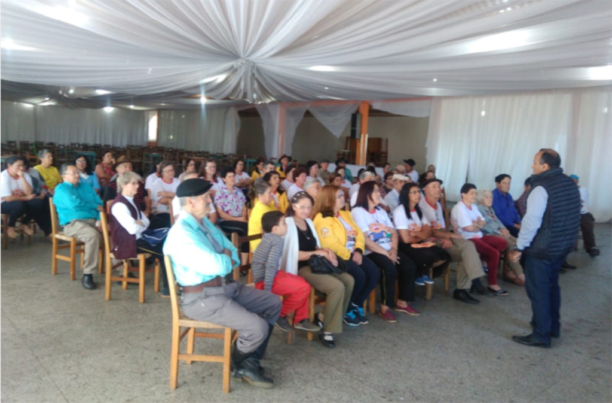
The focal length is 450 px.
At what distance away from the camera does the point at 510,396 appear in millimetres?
2541

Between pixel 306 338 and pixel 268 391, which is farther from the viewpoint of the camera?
pixel 306 338

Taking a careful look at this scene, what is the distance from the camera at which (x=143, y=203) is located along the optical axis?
16.6 feet

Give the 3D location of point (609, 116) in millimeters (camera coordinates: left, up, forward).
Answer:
(-5522, 1542, 8109)

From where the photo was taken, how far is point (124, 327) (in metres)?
3.15

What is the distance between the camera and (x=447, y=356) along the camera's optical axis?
2.98 metres

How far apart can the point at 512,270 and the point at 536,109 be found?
5335 millimetres

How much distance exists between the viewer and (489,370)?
9.27 ft

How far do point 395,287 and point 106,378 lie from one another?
2.23 meters

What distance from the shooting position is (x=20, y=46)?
4.60 m

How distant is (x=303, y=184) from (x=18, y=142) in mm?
14979

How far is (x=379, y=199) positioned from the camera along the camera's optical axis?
384cm

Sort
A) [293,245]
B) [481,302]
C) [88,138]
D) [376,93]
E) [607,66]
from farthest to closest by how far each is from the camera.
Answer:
[88,138], [376,93], [607,66], [481,302], [293,245]

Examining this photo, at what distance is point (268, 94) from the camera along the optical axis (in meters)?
8.63

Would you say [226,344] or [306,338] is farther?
[306,338]

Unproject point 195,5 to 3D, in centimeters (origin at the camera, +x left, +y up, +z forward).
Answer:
(84, 150, 341)

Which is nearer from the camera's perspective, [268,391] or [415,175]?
[268,391]

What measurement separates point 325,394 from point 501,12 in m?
2.99

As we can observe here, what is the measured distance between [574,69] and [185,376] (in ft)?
18.5

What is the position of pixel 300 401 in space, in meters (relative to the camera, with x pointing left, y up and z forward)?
(0.03, -1.06, 2.38)

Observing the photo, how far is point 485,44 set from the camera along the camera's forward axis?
4.12 m

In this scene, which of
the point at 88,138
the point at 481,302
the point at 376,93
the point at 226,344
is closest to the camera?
the point at 226,344

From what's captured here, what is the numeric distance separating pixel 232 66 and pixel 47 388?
411cm
